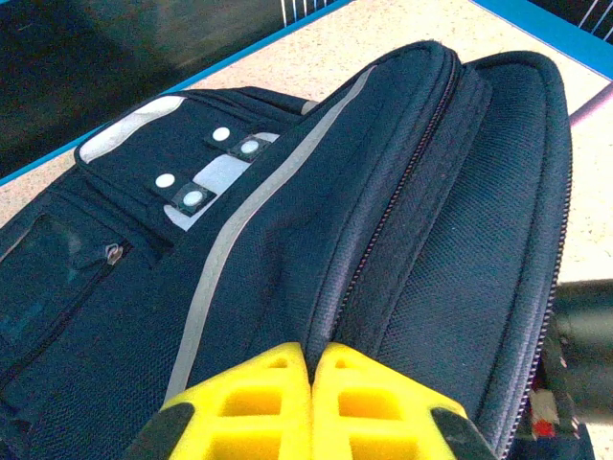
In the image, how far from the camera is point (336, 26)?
51.7 centimetres

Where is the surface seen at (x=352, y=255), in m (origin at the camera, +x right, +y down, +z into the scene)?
(0.011, 0.006, 0.088)

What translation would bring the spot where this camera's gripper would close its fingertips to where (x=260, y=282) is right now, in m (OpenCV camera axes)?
(-0.016, -0.017, 0.027)

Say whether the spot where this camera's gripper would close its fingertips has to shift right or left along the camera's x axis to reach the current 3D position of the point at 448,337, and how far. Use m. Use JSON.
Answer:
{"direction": "right", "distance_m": 0.032}

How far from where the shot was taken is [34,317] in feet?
0.853

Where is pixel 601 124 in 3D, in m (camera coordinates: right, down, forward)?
(0.327, -0.117, 0.409)

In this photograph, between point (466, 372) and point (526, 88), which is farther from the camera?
point (526, 88)

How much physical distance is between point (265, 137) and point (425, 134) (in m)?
0.231

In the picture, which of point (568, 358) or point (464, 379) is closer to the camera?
point (464, 379)

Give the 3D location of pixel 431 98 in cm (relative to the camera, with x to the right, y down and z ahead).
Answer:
(3.5, -3.7, 10.4)

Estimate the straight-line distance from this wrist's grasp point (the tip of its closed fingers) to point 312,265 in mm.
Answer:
25

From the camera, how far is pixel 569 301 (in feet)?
0.453

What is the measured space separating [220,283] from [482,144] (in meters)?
0.093

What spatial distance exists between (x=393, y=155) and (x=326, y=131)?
49mm

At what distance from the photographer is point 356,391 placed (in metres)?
0.071

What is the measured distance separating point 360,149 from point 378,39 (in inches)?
18.00

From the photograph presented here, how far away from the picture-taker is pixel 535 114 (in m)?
0.102

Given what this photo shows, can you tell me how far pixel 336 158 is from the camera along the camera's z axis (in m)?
0.126

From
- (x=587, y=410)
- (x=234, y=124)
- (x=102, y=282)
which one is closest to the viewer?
(x=587, y=410)

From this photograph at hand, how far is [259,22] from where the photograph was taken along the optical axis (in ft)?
1.658

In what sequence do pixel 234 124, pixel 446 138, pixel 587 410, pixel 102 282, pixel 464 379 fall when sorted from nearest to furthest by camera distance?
1. pixel 464 379
2. pixel 446 138
3. pixel 587 410
4. pixel 102 282
5. pixel 234 124

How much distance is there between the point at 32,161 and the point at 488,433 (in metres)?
0.529

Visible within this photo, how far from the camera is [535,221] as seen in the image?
90mm

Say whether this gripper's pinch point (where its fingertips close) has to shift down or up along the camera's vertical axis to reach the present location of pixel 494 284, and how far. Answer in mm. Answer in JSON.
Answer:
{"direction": "up", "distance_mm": 21}

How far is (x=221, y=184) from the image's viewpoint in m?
0.288
